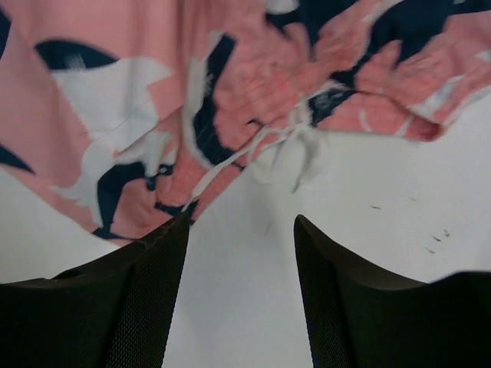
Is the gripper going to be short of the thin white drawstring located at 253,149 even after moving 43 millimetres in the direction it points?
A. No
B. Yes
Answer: B.
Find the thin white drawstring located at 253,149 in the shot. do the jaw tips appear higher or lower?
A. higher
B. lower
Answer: B.
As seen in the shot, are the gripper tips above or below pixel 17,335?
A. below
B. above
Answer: B.
